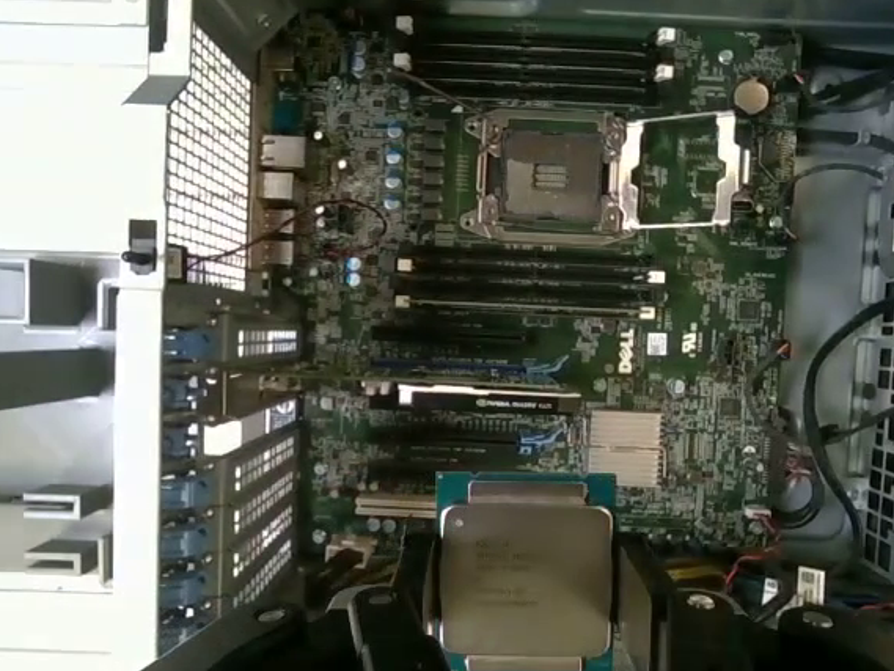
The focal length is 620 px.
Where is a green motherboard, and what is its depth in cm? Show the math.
Pixel: (536, 272)
Opposite edges: (286, 283), (783, 292)
Apparent span = √((783 - 286)² + (292 - 283)²) = 497 px
Real span ≈ 29.5 cm
Depth = focal length · real span / apparent span = 620 · 29.5 / 497 = 36.8 cm
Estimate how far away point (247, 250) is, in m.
0.330
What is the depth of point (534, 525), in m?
0.155
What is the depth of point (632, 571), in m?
0.140
